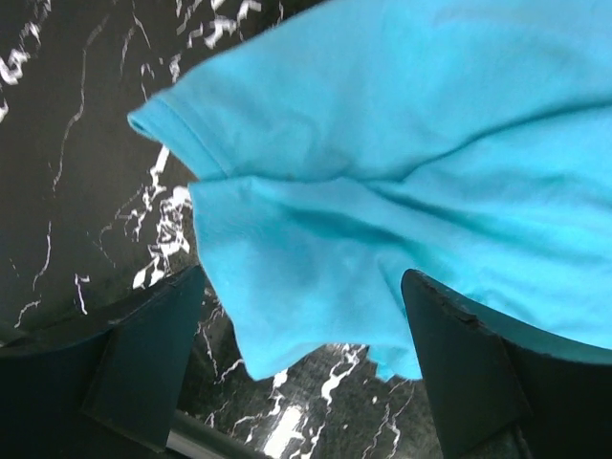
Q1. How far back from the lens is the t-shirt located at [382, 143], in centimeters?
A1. 19.8 cm, roughly.

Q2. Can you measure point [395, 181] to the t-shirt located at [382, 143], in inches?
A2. That's roughly 0.8 in.

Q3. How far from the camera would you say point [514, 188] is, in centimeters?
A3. 18.9 cm from the camera.

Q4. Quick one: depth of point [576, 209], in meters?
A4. It's roughly 0.189 m from the lens.

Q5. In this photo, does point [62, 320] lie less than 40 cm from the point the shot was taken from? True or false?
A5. True.

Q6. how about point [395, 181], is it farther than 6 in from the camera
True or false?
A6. True.

